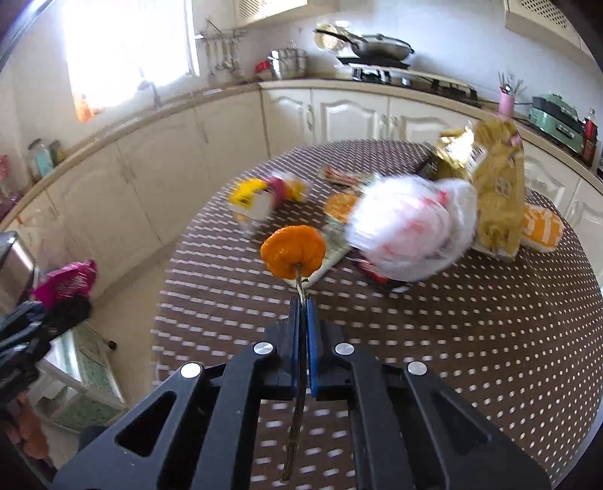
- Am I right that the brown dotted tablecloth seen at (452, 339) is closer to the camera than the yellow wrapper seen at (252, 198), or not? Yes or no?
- yes
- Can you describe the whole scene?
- A dark gripper reaches over a round table with a brown, white-dotted cover, holding a thin stem topped by something orange. Packages and a whitish plastic bag are gathered on the table. Behind it, cream cabinets and a counter with a stove curve around the kitchen beneath a bright window.
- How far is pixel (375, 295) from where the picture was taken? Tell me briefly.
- The distance between the lens and pixel (375, 295) is 15.0 centimeters.
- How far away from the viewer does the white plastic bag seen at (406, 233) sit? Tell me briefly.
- The depth of the white plastic bag seen at (406, 233) is 11.4 centimeters.
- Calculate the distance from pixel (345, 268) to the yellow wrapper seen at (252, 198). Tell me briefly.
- Straight-line distance, pixel (345, 268) to the yellow wrapper seen at (252, 198): 10.4 centimeters.
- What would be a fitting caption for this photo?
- A gripper works above a cluttered round table in a kitchen.
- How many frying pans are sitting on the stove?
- One
